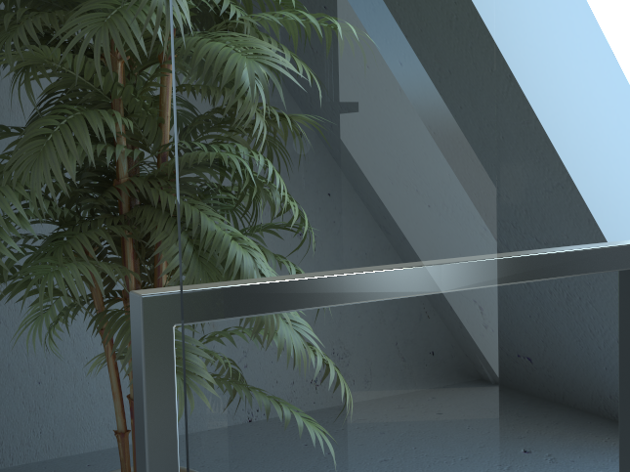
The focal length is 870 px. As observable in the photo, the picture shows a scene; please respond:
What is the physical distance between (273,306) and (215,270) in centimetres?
6

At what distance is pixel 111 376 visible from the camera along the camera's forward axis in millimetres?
1846

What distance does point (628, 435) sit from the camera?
0.88m

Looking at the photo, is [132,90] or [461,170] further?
[132,90]

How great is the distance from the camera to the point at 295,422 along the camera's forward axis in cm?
68

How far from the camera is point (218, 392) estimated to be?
646mm

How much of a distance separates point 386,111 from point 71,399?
239 centimetres

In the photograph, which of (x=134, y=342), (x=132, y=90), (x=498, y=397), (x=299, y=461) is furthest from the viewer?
(x=132, y=90)

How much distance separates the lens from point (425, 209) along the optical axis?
73 cm

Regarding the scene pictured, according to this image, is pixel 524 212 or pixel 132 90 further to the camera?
pixel 132 90

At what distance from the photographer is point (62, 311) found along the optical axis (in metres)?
1.93

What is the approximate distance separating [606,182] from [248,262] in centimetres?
38

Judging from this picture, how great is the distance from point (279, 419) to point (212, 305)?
0.36 ft

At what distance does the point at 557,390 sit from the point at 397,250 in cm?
23

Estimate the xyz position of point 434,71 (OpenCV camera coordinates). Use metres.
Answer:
(0.10, -0.14, 0.73)

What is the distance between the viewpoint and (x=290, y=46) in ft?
2.15

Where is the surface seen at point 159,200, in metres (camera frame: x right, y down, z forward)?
(-0.32, -0.07, 1.78)

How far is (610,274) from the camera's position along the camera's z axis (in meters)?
0.85

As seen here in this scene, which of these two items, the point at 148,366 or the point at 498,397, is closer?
the point at 148,366

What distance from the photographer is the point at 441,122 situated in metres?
0.74

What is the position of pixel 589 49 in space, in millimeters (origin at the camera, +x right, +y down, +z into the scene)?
(255, -174, 819)

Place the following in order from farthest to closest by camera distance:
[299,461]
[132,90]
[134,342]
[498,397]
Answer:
[132,90], [498,397], [134,342], [299,461]

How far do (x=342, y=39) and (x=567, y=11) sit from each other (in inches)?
9.7
